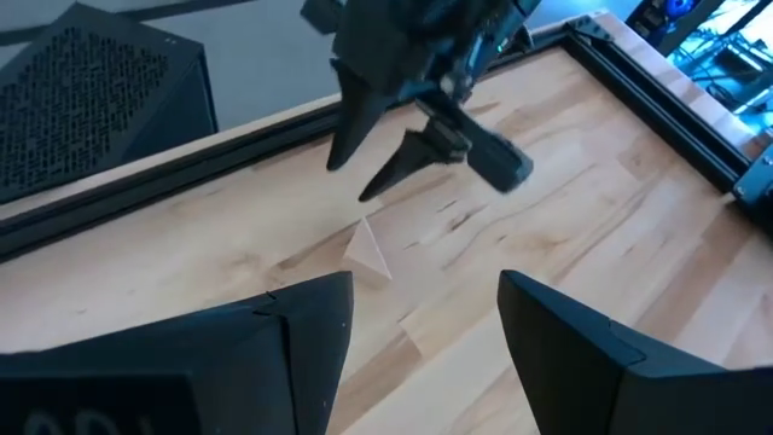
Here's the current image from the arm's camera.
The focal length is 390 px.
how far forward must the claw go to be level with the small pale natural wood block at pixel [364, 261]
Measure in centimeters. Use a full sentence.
Counting only the direction the gripper points, the small pale natural wood block at pixel [364, 261] is ahead of the jaw tips by 18.0 cm.
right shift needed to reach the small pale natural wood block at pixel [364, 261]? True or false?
false
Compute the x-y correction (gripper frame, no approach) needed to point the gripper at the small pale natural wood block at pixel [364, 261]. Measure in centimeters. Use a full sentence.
To line the gripper up with the small pale natural wood block at pixel [364, 261] in its own frame, it should move 3.1 cm to the left and 7.8 cm down.
